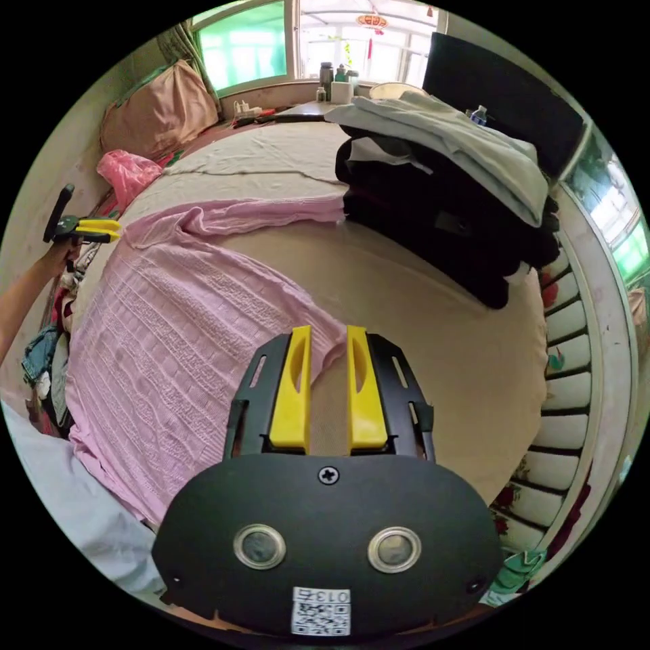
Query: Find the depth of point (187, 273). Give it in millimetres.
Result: 227 mm
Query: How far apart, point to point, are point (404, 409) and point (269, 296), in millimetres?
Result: 195 mm
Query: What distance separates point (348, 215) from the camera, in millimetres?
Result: 250 mm
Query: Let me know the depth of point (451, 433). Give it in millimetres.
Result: 174 mm
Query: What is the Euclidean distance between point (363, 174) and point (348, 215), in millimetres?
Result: 73 mm
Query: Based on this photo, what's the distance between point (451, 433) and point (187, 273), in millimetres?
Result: 406 mm
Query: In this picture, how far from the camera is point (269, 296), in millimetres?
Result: 220 mm
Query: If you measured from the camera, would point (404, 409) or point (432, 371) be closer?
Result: Point (404, 409)
